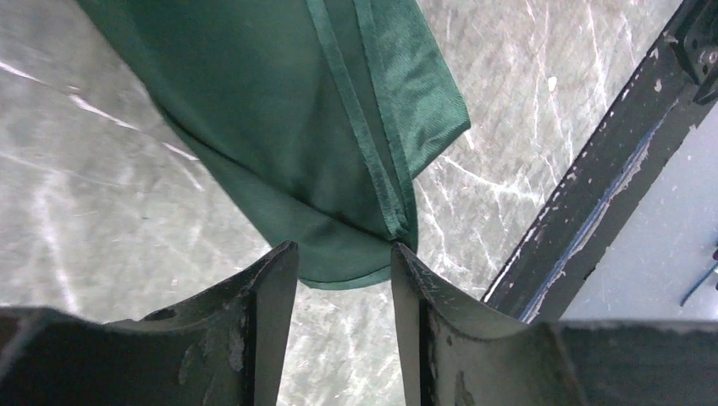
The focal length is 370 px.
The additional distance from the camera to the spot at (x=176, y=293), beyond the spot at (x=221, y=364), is 147 mm.
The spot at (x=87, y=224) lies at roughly 181 mm from the camera.
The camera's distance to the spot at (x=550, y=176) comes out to 306 mm.
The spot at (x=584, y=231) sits 348 mm from the camera.
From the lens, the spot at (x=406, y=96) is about 225 mm away.
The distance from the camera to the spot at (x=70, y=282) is 186 mm.
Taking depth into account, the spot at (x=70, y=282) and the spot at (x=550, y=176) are 339 mm apart.
